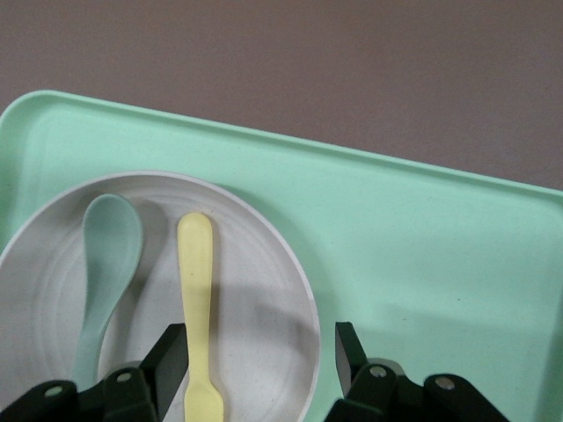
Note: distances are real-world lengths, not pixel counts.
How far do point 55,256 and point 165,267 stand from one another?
0.070 meters

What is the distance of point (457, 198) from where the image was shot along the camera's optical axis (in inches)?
8.33

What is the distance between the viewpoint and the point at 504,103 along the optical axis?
21.1 centimetres

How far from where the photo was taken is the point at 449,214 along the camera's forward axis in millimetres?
212

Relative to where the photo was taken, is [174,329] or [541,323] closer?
[174,329]

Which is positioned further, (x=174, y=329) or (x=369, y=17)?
(x=369, y=17)

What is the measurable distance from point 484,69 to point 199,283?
22.2cm

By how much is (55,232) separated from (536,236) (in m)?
0.298

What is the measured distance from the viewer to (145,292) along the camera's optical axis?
21.9cm

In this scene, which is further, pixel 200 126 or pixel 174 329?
pixel 200 126

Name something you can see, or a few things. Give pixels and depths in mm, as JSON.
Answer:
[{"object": "spoon", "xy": [104, 263], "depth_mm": 210}, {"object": "fork", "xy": [198, 299], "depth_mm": 208}]

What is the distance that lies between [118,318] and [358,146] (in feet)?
0.623

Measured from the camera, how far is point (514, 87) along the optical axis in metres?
0.211

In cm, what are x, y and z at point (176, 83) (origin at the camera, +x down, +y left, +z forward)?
(-8.4, 6.9, 21.9)

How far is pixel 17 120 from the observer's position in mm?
214

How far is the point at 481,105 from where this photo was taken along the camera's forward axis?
21.2 centimetres

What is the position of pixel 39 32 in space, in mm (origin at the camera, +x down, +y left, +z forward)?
(-119, 161, 222)

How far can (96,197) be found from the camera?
0.205 meters
